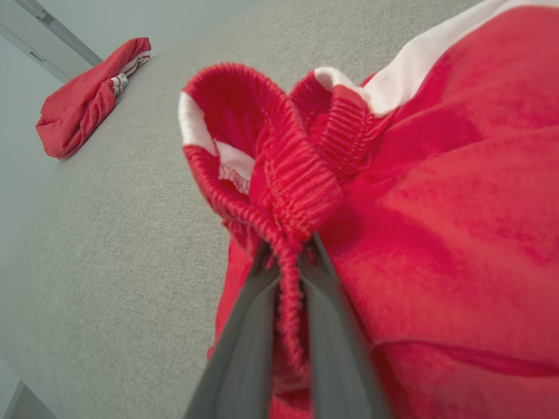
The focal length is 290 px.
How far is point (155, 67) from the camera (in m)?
0.407
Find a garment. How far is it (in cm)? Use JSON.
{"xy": [79, 105], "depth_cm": 39.1}
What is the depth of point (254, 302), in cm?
7.1
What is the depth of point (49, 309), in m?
0.264
